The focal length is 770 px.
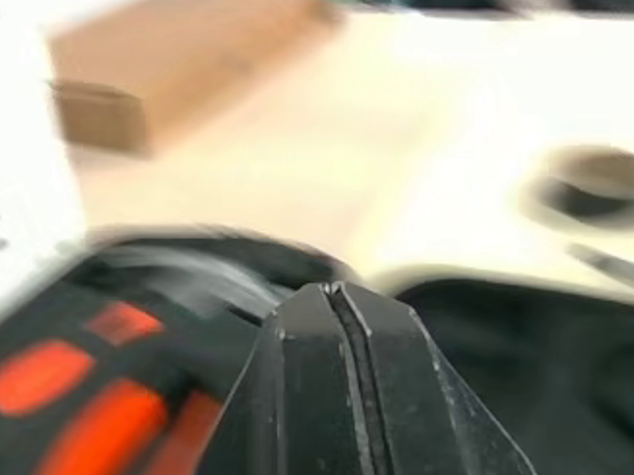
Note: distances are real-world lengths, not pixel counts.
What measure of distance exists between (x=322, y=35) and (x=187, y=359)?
461 mm

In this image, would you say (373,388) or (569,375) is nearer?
(373,388)

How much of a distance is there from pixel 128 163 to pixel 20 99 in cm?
13.8

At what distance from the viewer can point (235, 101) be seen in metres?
0.564

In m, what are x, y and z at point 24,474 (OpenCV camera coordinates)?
(-0.090, 0.073, 0.229)

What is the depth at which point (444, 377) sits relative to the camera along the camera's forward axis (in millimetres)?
72

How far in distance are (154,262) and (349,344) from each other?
266 mm

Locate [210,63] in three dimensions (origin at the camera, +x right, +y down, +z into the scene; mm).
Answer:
(-81, -133, 587)

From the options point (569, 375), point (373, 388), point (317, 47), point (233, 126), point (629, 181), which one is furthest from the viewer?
point (317, 47)

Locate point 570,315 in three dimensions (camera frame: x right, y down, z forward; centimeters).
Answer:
(9.2, 2.8, 28.6)

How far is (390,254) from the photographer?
370mm

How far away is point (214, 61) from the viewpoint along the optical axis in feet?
1.935

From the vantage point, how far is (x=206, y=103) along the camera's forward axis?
1.855 ft

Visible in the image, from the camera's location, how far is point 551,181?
41.2 centimetres

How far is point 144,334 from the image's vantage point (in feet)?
0.937

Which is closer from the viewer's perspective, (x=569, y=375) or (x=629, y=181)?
(x=569, y=375)

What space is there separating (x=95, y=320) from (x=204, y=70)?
328 millimetres

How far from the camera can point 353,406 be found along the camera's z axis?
0.067 m

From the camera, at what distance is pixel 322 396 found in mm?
68

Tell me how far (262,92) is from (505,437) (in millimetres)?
521

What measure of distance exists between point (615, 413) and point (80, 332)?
0.622 ft

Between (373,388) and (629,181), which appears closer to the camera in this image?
(373,388)

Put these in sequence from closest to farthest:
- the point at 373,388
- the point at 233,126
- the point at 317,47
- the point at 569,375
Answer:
the point at 373,388 → the point at 569,375 → the point at 233,126 → the point at 317,47
